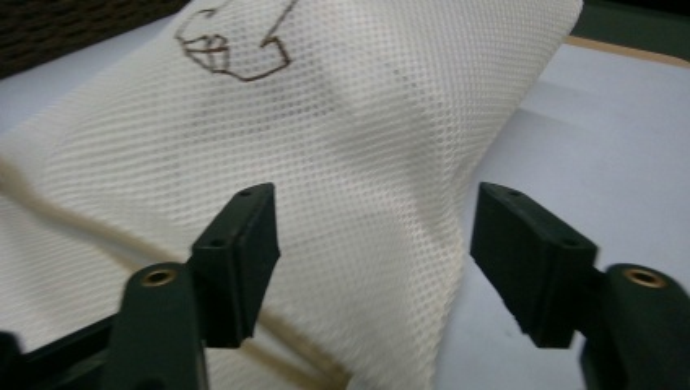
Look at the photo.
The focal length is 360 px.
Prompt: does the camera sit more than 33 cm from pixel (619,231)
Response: no

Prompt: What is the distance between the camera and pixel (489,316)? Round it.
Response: 16 cm

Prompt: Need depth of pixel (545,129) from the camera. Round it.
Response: 26 cm

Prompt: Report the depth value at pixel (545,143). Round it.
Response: 24 cm

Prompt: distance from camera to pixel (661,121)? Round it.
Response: 27 cm

